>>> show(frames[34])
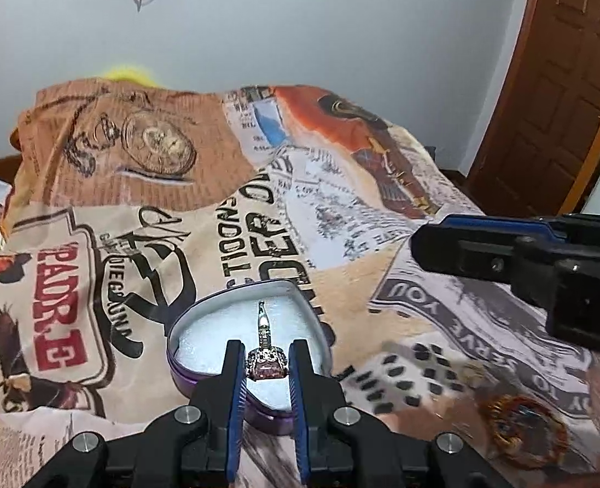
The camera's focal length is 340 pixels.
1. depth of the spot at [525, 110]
roughly 1555 millimetres
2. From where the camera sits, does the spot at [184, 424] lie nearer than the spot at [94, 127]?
yep
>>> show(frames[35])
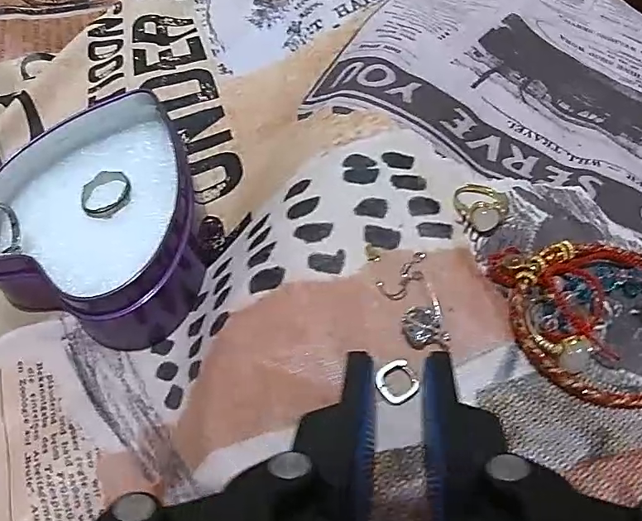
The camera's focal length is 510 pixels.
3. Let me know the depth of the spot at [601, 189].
roughly 157 millimetres
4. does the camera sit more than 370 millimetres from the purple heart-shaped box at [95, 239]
nope
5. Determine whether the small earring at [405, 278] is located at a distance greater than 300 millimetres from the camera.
nope
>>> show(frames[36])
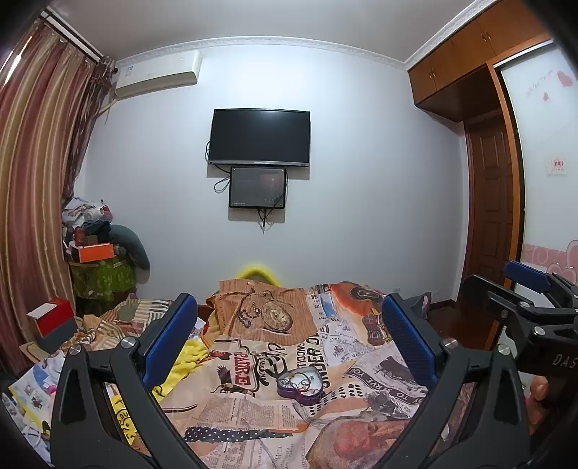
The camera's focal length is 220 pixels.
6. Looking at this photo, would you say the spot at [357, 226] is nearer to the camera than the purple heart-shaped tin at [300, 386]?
nope
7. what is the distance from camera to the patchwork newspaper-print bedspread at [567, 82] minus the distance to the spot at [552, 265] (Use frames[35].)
roughly 87 millimetres
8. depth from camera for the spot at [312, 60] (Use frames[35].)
roughly 238 millimetres
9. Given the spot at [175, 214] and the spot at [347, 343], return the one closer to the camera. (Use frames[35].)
the spot at [347, 343]
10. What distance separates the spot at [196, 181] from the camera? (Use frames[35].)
roughly 216 millimetres
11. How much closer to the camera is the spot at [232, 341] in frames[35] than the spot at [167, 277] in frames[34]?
106 millimetres
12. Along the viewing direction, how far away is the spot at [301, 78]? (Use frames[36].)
roughly 1518 millimetres
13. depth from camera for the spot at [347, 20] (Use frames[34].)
roughly 1236 millimetres
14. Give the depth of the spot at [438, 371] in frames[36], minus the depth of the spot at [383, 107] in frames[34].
-1559 millimetres
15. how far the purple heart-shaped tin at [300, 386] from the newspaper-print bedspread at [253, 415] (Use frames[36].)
roughly 124 millimetres
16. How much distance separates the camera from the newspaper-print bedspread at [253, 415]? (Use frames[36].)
roughly 304 millimetres
